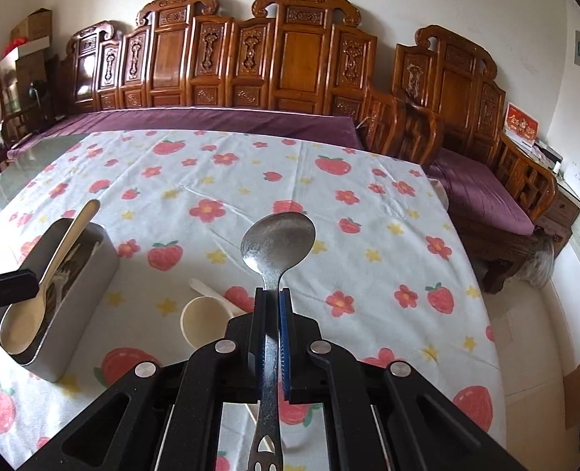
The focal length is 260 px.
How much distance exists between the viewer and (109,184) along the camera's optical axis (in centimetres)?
41.1

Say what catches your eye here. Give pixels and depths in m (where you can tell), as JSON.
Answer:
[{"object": "metal spoon", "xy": [277, 240], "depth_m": 0.143}, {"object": "cabinet", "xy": [564, 211]}, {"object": "tray", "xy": [78, 306], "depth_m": 0.201}]

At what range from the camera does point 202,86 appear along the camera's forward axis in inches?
42.81

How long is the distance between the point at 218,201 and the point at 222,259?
4.86 inches

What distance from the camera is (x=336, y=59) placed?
97.6 centimetres

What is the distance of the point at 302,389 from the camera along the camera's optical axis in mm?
67

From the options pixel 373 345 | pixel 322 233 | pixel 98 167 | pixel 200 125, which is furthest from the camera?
pixel 200 125

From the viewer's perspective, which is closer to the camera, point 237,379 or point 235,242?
point 237,379

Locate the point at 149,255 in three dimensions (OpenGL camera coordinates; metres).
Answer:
(-0.187, -0.026, -0.304)

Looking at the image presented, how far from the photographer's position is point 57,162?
47.0cm

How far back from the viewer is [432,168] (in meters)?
0.78

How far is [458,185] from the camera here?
0.73m

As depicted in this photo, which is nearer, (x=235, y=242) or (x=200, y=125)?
(x=235, y=242)

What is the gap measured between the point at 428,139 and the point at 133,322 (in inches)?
32.37

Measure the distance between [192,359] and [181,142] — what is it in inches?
23.59

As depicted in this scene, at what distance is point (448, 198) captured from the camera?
27.50 inches

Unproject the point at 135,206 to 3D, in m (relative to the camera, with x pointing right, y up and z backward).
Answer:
(-0.257, 0.050, -0.371)

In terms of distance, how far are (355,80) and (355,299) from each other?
1105mm
